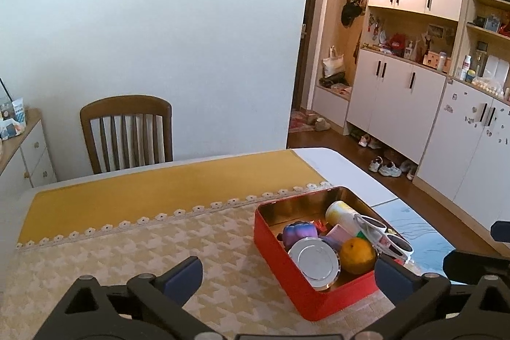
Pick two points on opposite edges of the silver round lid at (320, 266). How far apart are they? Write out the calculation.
Real size: about 7.1 cm
Edges: (301, 239), (332, 282)
Size in pixels = sqrt((332 - 301)^2 + (282 - 239)^2) = 53 px
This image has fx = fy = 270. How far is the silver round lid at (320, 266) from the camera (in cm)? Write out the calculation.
Depth = focal length * real size / size in pixels = 270 * 7.1 / 53 = 36.2 cm
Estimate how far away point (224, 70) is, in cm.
114.9
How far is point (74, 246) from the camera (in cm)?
34.3
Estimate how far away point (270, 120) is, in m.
1.433
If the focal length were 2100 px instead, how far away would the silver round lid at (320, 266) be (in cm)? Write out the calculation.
Depth = focal length * real size / size in pixels = 2100 * 7.1 / 53 = 281.3 cm
